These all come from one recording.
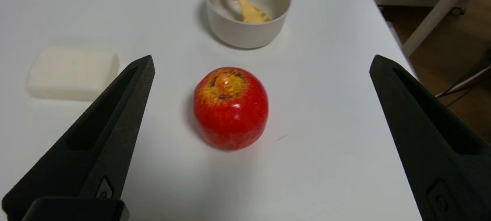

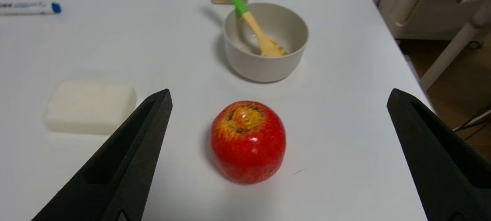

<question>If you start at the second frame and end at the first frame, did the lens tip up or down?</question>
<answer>down</answer>
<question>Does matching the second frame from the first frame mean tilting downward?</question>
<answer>no</answer>
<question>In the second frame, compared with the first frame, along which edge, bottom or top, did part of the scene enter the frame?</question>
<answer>top</answer>
